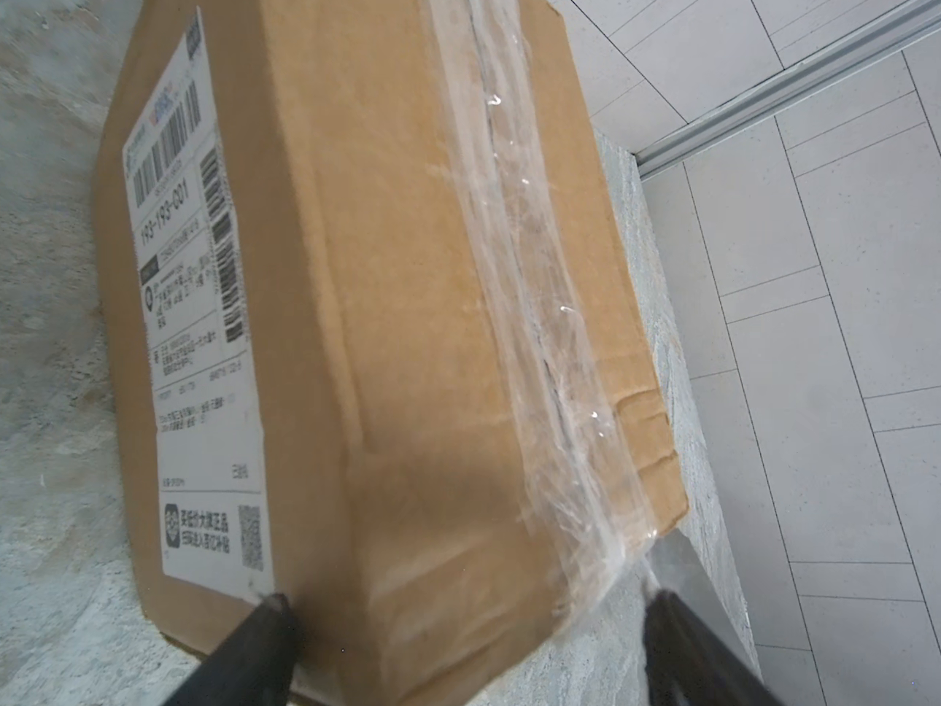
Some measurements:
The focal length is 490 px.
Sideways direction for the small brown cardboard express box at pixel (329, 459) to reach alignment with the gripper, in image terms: right.
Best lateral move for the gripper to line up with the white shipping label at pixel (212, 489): left.
